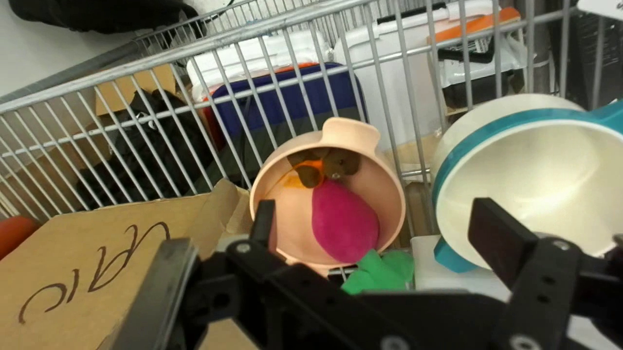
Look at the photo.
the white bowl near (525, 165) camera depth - 26.9 cm
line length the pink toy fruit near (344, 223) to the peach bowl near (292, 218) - 5.0 cm
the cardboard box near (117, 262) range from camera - 29.0 cm
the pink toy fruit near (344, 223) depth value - 28.8 cm
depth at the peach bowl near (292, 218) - 31.2 cm
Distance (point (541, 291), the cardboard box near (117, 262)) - 29.9 cm
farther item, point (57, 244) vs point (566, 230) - point (57, 244)
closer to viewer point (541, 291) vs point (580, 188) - point (541, 291)
